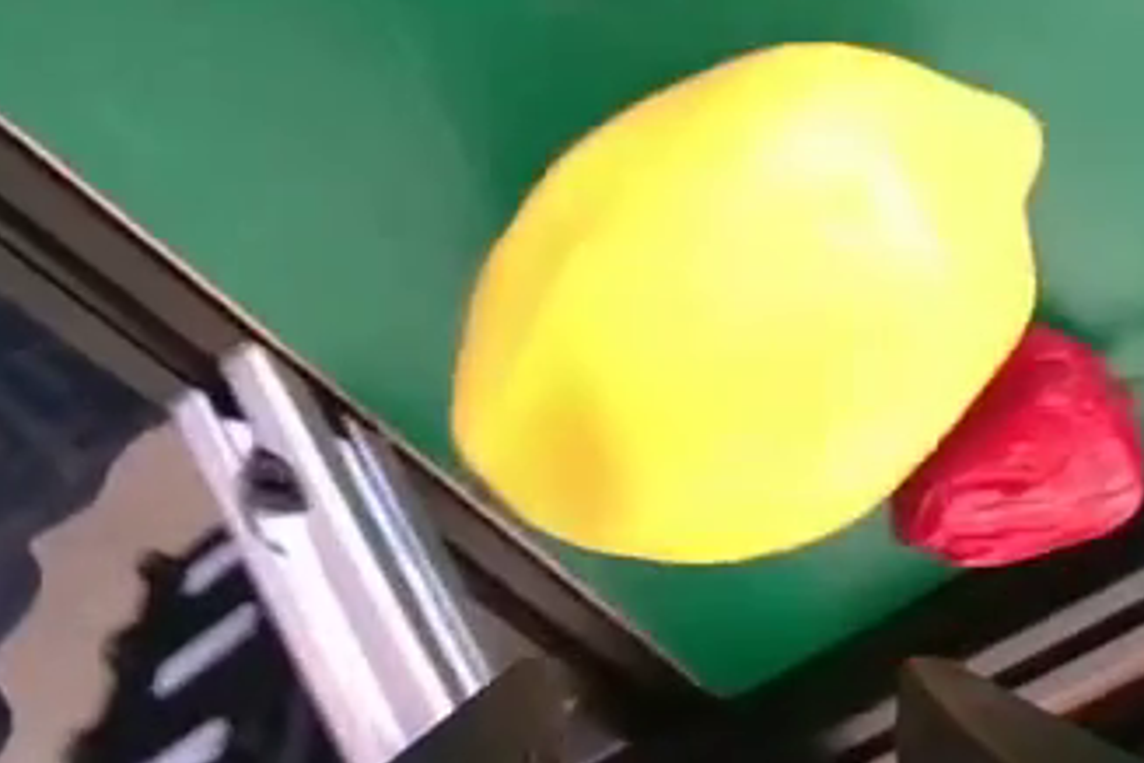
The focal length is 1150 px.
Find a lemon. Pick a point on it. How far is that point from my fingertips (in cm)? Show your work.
Where the fingertips would meet: pixel (771, 731), depth ≈ 10.9 cm
Lemon: pixel (746, 295), depth ≈ 12.1 cm
Forward = object depth - fingertip depth = 12.1 - 10.9 = 1.2 cm
Right of the fingertips ≈ -0.1 cm
Down from the fingertips ≈ -4.4 cm
Straight-line distance = √(forward² + right² + down²) = √(1.2² + (-0.1)² + (-4.4)²) = 4.6 cm
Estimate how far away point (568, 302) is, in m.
0.13
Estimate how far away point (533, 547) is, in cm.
19.9
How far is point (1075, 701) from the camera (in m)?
0.22
